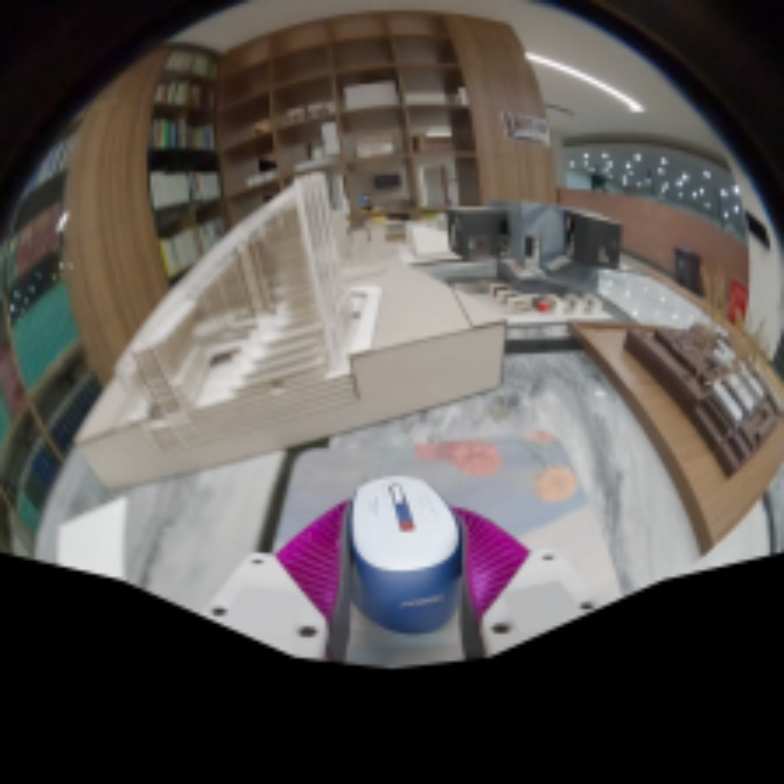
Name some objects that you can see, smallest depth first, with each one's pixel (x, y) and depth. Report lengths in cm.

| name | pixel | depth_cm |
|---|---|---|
| floral mouse pad | [523, 484] | 23.7 |
| architectural site model | [278, 337] | 24.3 |
| white architectural model | [260, 330] | 30.5 |

